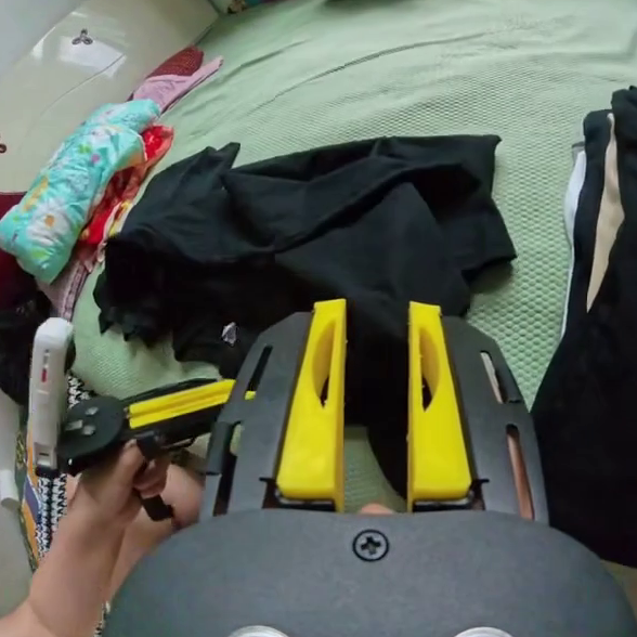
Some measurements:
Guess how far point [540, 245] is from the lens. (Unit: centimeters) 22.3 centimeters
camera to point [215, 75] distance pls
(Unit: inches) 30.1 inches
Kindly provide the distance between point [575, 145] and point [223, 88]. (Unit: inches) 33.3 inches
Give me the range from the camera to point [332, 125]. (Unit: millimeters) 405 millimeters
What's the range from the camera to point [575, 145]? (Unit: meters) 0.216 meters
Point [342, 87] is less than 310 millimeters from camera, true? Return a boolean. false
